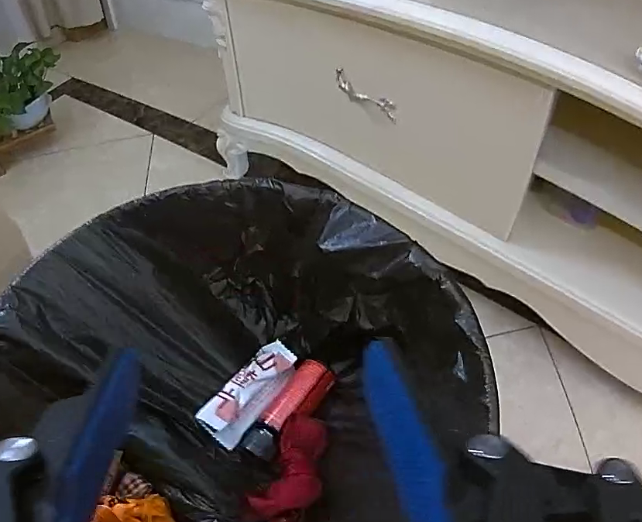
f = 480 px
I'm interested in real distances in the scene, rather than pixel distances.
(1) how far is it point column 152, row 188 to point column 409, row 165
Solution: 65.6 cm
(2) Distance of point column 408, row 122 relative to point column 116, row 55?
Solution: 144.4 cm
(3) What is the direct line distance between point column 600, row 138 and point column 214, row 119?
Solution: 101.1 cm
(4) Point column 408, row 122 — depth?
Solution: 71.4 cm
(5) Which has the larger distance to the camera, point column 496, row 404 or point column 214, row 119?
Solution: point column 214, row 119
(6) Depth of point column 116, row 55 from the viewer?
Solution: 163.3 cm
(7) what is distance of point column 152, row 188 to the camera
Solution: 110.9 cm
